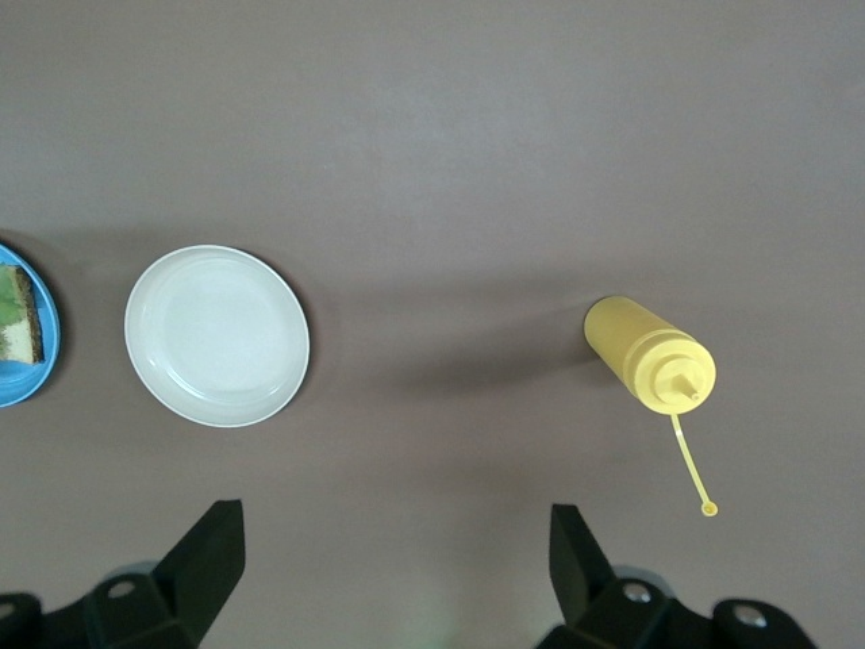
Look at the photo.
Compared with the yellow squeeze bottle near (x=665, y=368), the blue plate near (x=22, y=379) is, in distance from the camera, farther.
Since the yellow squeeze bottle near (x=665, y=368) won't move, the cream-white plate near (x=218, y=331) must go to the right in the image to meet it.
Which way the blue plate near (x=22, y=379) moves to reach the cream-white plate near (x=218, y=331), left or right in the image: right.
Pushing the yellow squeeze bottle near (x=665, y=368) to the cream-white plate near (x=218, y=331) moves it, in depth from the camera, farther
